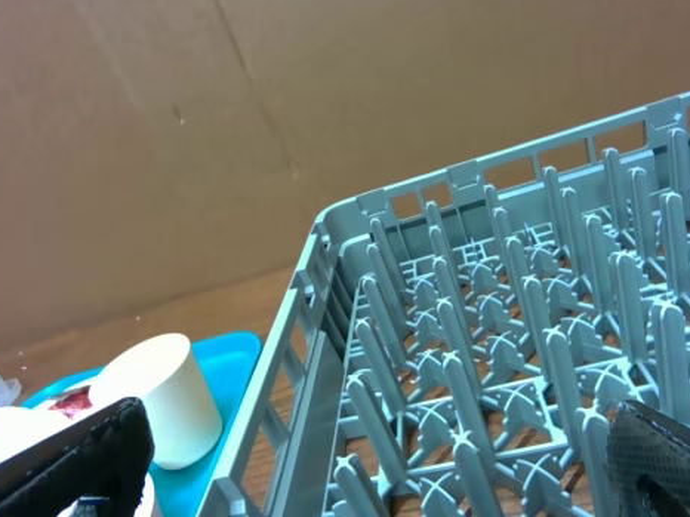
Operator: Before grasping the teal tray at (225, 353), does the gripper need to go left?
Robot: Yes.
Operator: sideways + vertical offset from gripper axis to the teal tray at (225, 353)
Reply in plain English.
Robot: To line the gripper up with the teal tray at (225, 353) in its own frame, it should move 16 centimetres left and 24 centimetres down.
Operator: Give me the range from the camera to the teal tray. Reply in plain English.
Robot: The teal tray appears at a camera distance of 50 centimetres.
